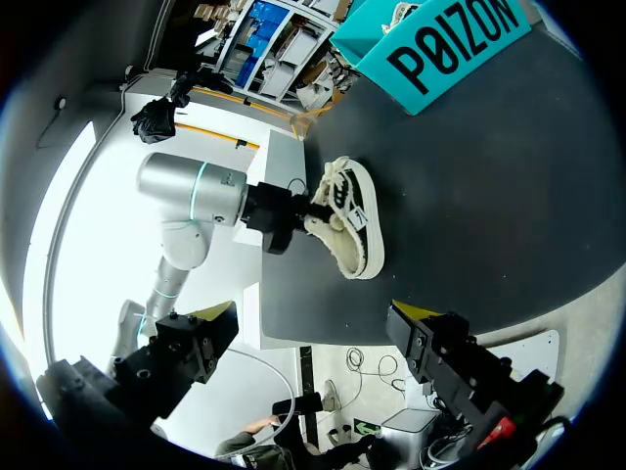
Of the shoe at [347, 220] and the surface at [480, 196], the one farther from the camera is the shoe at [347, 220].
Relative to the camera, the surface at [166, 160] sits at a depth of 9.7 in.
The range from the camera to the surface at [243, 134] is 76.6 in.
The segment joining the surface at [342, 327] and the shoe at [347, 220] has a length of 8.6 in.
